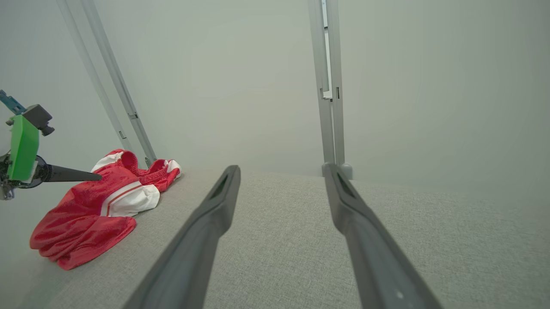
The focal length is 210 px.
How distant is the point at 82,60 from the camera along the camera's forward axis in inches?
30.21

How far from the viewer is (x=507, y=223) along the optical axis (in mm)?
262

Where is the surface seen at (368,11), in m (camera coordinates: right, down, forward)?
(0.242, -0.369, 0.537)

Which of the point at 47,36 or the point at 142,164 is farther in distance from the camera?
the point at 142,164

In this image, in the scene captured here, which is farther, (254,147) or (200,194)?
(254,147)

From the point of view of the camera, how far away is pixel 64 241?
33.1 centimetres

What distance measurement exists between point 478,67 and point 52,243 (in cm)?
93.1

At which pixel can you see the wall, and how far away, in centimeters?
(429,85), 54.3 centimeters

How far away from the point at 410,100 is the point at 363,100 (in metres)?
0.122

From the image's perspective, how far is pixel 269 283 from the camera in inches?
9.51

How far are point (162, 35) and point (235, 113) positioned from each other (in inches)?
17.66

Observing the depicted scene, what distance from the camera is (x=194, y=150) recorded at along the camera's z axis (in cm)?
108.7

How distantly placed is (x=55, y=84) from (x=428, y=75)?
3.862ft

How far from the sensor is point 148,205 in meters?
0.439

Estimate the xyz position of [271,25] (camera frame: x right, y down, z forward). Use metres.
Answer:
(-0.010, -0.405, 0.663)

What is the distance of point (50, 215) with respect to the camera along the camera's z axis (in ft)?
1.160

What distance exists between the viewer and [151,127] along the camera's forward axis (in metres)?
1.166

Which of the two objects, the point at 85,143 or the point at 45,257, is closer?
the point at 45,257
